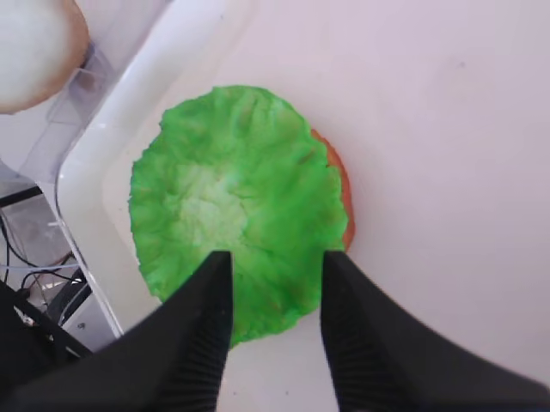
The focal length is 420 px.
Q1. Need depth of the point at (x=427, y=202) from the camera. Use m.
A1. Estimated at 0.174 metres.

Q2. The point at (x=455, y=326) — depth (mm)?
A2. 169 millimetres from the camera.

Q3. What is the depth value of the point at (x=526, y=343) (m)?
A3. Roughly 0.157 metres.

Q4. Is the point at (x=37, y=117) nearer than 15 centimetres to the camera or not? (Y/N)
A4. N

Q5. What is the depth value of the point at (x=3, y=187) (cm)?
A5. I'd say 171.2 centimetres.

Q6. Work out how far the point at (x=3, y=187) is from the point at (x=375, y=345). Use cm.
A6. About 198.9 centimetres.

